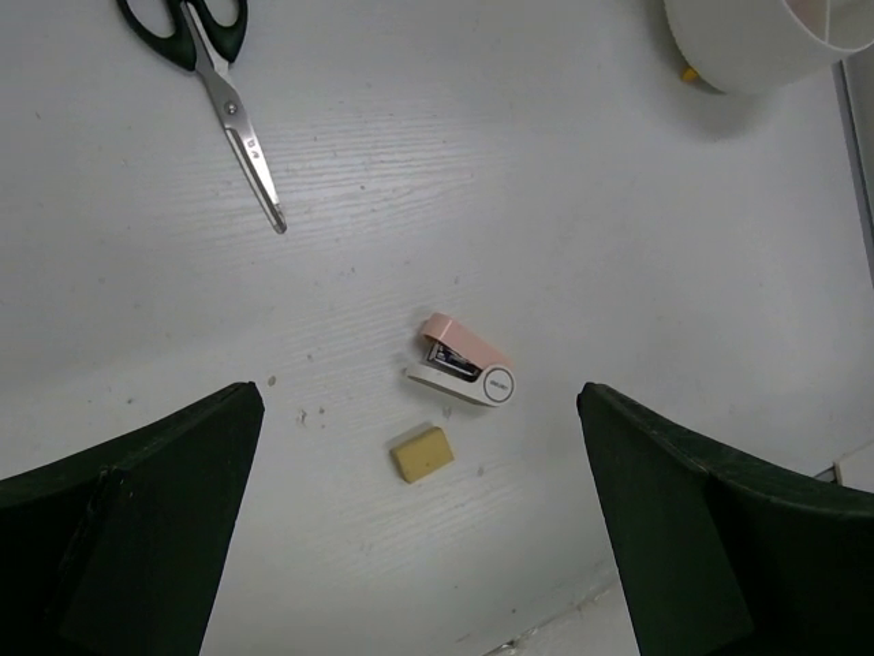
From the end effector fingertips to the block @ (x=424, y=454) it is 178 mm.
